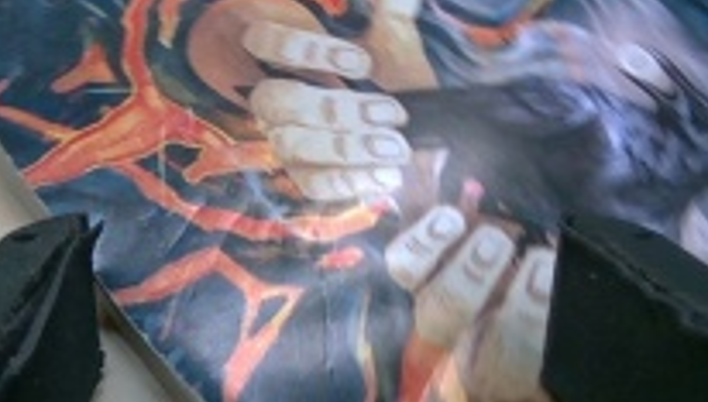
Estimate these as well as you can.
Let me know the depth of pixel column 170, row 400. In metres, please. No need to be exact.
0.10 m

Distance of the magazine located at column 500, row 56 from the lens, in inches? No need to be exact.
5 in

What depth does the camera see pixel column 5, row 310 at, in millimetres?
65 mm

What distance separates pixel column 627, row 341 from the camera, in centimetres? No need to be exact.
8 cm

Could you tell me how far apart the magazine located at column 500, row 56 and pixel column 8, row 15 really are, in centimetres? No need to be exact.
8 cm

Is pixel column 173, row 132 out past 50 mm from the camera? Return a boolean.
true

